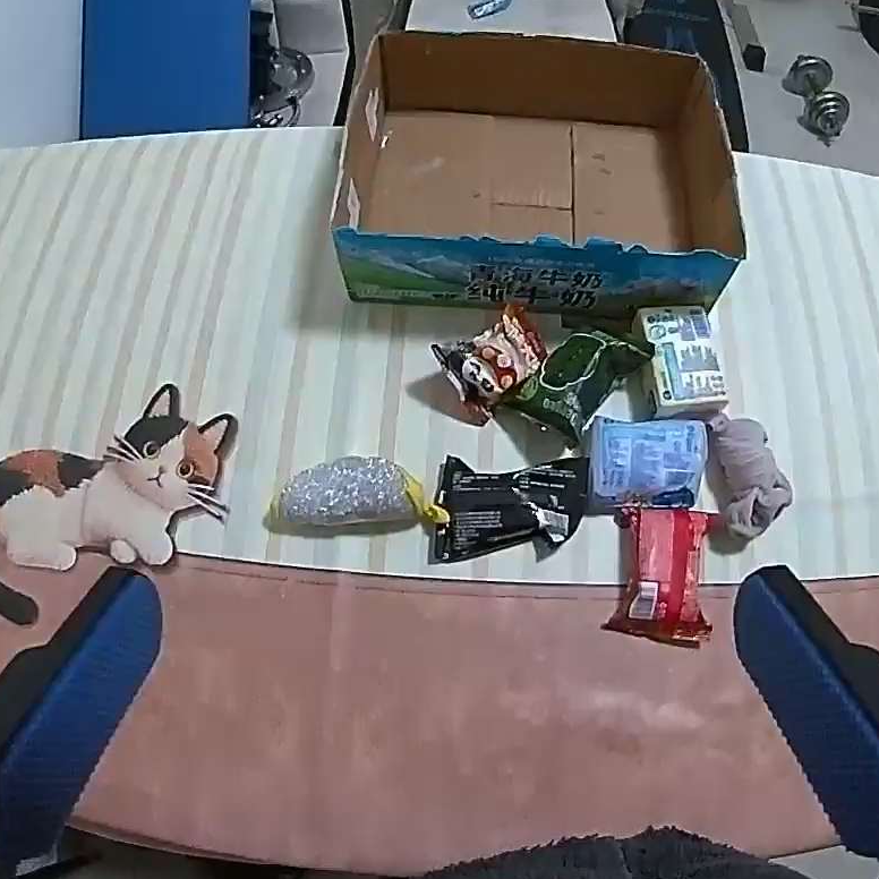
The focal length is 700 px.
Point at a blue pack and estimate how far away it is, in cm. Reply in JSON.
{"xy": [646, 458], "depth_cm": 52.8}
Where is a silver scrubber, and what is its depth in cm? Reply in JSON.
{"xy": [338, 496], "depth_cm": 51.6}
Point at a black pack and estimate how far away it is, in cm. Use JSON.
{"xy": [503, 505], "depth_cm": 52.8}
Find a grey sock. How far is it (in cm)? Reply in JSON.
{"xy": [750, 475], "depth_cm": 52.0}
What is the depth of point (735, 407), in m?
0.58
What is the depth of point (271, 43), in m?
1.18
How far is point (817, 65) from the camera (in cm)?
165.3
